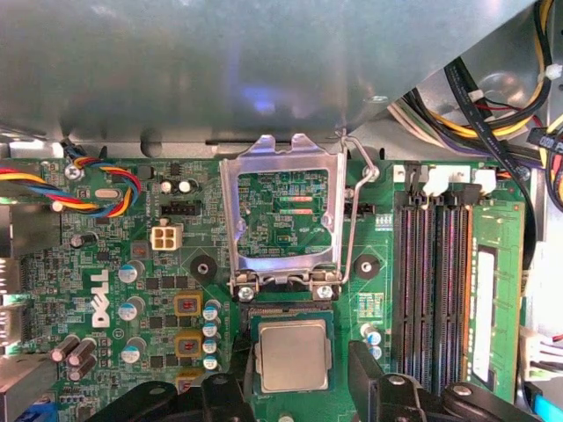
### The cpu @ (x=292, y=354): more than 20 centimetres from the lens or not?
No

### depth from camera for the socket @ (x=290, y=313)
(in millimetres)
159 millimetres or so.

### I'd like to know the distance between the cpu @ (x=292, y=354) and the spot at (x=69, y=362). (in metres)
It's about 0.095 metres.

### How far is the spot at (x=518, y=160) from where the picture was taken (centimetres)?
I'd estimate 15.5 centimetres.

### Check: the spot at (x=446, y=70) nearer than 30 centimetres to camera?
Yes

